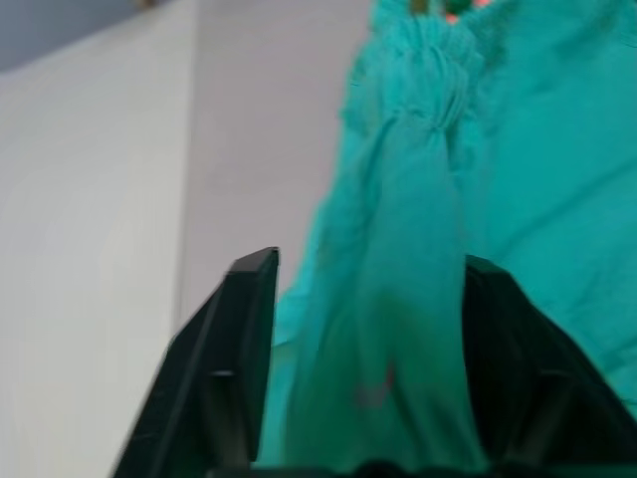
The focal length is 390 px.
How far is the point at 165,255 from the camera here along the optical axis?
294 millimetres

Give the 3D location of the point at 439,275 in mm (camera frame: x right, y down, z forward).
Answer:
(24, 7, 76)

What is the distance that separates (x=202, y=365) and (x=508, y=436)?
0.05m

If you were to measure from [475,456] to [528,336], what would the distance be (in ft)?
0.08

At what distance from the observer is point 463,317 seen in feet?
0.24

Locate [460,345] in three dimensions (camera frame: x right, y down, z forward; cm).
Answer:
(2.7, 1.9, 7.2)

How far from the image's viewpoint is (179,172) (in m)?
0.35

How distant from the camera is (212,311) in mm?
72

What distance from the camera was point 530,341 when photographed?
0.07m

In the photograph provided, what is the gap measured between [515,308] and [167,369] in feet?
0.20

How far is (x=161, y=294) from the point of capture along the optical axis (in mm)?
272

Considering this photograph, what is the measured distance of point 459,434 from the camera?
68 millimetres

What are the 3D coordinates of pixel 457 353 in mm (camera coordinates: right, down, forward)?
(26, 21, 72)

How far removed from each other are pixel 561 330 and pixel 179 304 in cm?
23.7

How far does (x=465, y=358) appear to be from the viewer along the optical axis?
0.236ft

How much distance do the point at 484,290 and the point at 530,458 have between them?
3.0cm

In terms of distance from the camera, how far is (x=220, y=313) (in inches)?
2.80

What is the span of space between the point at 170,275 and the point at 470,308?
0.25 m
